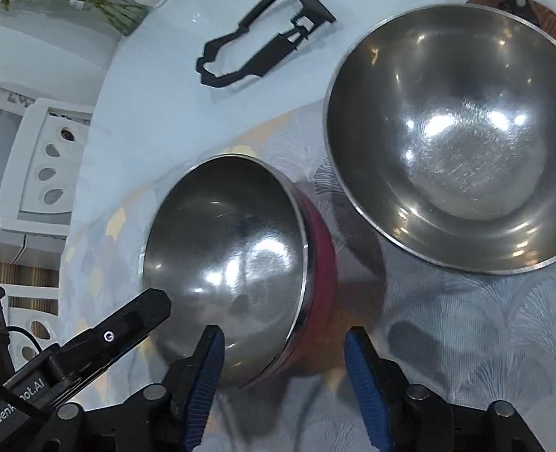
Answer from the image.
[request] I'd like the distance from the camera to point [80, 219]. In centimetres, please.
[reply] The camera is 45.4 centimetres from point [80, 219].
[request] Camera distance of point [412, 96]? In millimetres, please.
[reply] Depth: 119 millimetres.
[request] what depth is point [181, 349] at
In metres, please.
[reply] I'd say 0.156 metres.
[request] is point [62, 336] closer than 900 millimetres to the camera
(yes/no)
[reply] yes
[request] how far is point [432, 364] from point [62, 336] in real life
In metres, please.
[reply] Roughly 0.548 metres in a straight line.
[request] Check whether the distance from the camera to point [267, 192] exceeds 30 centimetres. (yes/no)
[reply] no
